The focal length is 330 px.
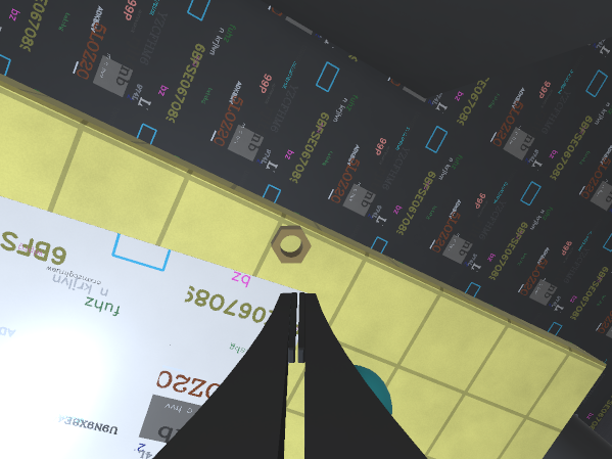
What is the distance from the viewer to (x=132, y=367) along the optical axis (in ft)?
0.652

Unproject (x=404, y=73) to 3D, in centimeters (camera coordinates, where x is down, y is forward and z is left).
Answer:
(-34.2, 73.0, -21.4)

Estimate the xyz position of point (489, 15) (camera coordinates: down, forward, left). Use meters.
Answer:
(-0.280, 0.438, -0.240)

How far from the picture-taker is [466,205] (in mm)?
888

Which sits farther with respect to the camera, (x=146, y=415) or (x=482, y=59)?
(x=482, y=59)

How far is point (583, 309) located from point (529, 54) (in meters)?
0.886

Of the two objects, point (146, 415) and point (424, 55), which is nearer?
point (146, 415)

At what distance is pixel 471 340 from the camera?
22.4 centimetres

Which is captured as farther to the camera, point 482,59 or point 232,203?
point 482,59

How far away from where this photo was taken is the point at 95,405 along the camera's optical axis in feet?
0.660

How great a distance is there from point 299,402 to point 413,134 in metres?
0.752

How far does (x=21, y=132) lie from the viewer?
16.4 centimetres

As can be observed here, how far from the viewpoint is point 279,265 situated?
196 millimetres

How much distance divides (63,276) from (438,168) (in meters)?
0.842

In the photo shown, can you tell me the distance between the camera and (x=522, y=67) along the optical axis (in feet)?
2.707

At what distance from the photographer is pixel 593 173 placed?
91.3 centimetres

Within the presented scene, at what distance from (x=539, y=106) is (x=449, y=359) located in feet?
2.935
